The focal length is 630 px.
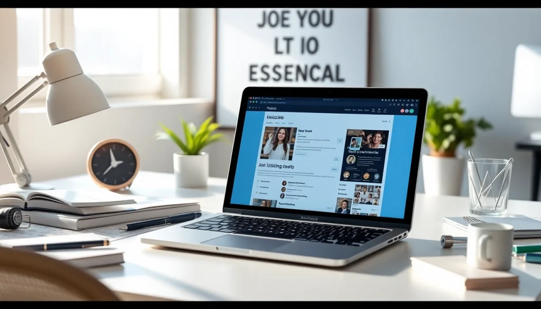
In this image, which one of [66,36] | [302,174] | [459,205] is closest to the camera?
[302,174]

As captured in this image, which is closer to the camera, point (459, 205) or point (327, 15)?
point (459, 205)

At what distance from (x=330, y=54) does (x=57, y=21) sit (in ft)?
5.09

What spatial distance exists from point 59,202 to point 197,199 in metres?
0.41

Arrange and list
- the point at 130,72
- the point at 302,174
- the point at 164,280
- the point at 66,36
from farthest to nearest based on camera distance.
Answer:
the point at 130,72 → the point at 66,36 → the point at 302,174 → the point at 164,280

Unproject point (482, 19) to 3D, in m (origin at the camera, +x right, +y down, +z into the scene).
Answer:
(1.16, -0.74, 3.44)

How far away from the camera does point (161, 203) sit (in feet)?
4.57

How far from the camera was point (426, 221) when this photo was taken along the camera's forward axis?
4.58ft

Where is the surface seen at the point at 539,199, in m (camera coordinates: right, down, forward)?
(1.40, 0.23, 3.27)

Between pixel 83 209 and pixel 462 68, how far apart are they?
2.72 m

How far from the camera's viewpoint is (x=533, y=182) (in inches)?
125

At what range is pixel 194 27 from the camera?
12.3 ft

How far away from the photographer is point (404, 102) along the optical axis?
1.23m

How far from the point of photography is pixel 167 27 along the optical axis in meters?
3.60

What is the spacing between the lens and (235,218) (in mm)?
1266

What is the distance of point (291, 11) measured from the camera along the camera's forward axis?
12.0ft

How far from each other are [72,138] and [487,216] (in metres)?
1.68

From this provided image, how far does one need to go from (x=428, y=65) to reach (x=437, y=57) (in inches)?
2.6

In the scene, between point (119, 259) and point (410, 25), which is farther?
point (410, 25)

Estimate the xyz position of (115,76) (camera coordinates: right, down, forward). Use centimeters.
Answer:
(-78, -39, 317)

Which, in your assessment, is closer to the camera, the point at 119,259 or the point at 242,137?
the point at 119,259

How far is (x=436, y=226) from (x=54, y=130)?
1580mm

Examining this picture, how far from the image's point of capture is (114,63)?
327 centimetres
